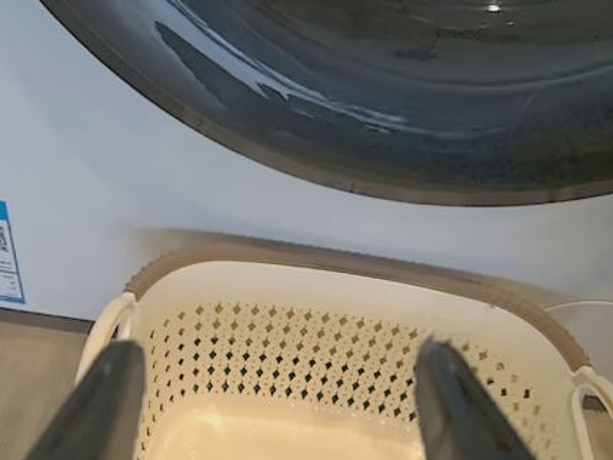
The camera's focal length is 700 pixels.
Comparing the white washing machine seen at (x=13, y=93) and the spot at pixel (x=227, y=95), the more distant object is the white washing machine seen at (x=13, y=93).
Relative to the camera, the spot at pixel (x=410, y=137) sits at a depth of 34 centimetres.
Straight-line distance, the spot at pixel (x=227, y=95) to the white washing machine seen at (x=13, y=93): 14 centimetres.
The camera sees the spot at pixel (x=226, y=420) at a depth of 51 centimetres.
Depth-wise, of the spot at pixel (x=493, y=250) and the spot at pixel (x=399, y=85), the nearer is the spot at pixel (x=399, y=85).
